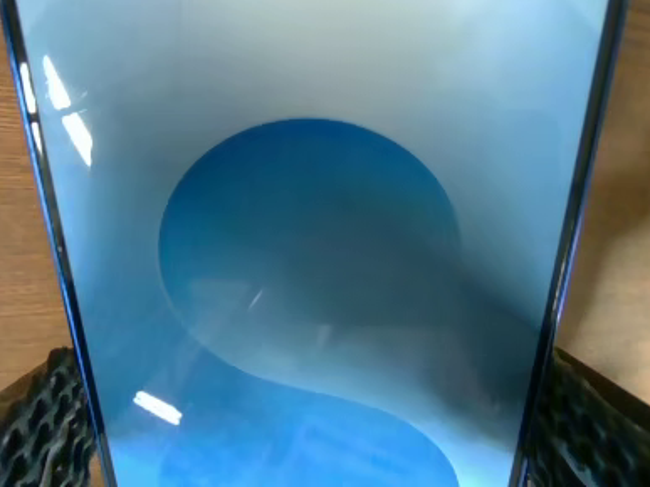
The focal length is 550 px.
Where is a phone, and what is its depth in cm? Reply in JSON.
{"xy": [313, 52], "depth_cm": 7.1}
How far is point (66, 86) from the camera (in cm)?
7.2
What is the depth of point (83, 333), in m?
0.086
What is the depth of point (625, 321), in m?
0.424
